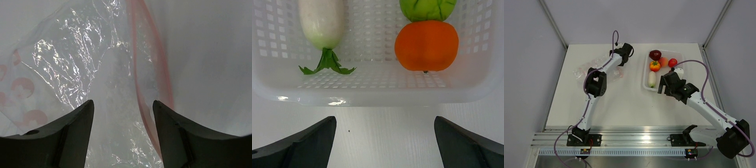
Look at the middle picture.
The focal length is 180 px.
Prompt: How far am I from the round orange fruit near x=426, y=45, measured at the fingertips?
Response: about 10.0 cm

Prompt: how far is the hand from the smooth white radish near x=320, y=15 at the finger tips
Response: about 15.5 cm

Prompt: gripper axis vs the wrinkled green vegetable near x=429, y=3: inside 3 cm?
Response: no

